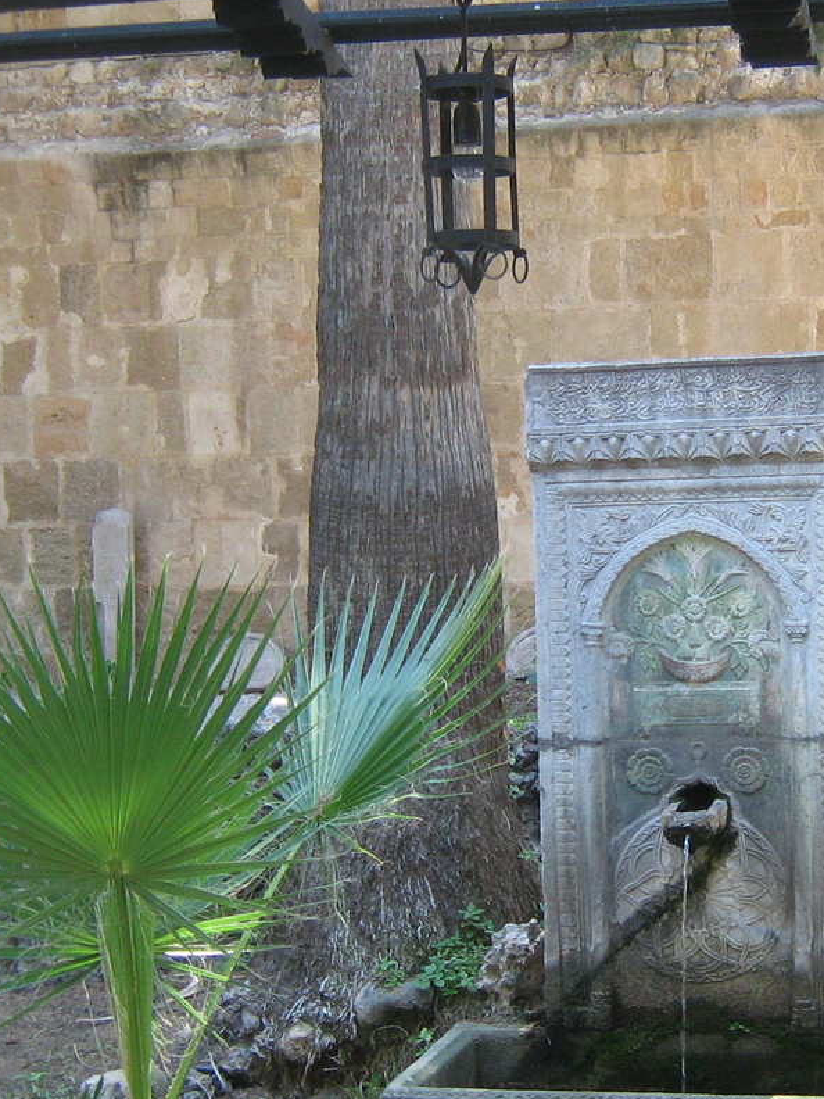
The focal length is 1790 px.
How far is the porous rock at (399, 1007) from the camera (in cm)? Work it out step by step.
Edges: (353, 1004), (435, 1004)
Actual span: about 24.3 cm
Span in the image = 435 - 353 = 82 px
Depth = focal length * actual span / span in the image = 1790 * 24.3 / 82 = 530.5 cm
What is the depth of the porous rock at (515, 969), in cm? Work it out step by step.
Edges: (510, 923), (510, 1005)
Actual span: about 23.4 cm
Span in the image = 1005 - 923 = 82 px
Depth = focal length * actual span / span in the image = 1790 * 23.4 / 82 = 510.8 cm
